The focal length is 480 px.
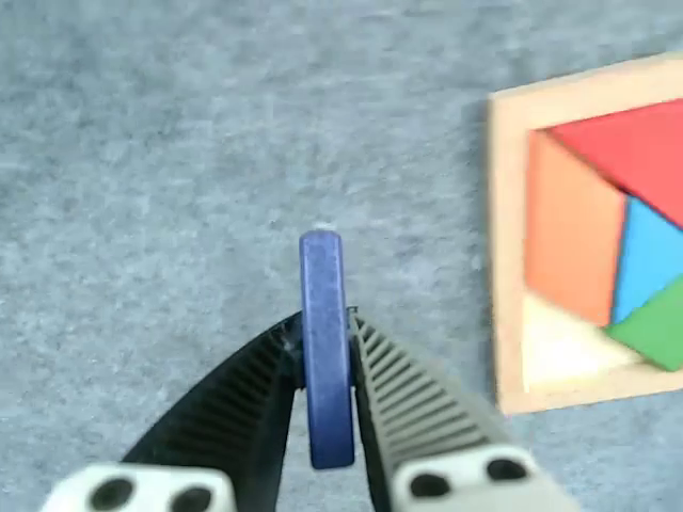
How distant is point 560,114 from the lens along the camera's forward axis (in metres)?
0.118

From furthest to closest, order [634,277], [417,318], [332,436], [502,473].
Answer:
1. [417,318]
2. [634,277]
3. [332,436]
4. [502,473]

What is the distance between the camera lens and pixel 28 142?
5.10 inches

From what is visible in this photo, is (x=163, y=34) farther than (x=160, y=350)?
No

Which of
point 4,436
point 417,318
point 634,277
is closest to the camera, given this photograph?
point 634,277

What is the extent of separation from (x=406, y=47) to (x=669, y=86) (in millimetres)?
63

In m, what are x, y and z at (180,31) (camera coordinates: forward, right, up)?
(0.114, -0.038, 0.053)

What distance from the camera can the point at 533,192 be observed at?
0.130m

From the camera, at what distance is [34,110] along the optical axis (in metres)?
0.125

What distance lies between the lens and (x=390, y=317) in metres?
0.164

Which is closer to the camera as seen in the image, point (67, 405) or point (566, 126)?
point (566, 126)

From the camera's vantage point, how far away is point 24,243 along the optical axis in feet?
0.481

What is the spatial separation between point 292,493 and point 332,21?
19.3 centimetres

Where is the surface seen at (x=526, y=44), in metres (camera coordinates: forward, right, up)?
(0.117, 0.045, 0.051)

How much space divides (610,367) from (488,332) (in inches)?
1.89

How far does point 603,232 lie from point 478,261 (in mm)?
35

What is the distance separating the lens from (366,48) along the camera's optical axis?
11.7cm

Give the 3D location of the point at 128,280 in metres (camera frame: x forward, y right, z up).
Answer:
(0.154, -0.068, -0.008)

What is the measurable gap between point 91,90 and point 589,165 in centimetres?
12.9

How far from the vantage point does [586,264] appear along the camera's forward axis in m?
0.142

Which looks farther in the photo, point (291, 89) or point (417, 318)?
point (417, 318)

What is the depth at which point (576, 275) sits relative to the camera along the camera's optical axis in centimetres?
14.4
